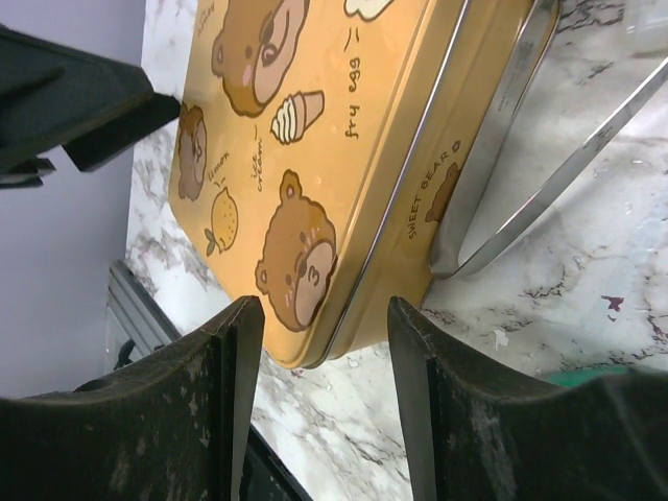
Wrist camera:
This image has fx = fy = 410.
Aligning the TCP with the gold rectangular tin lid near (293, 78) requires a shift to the left.
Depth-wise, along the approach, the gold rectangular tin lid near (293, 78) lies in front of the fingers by 8.2 cm.
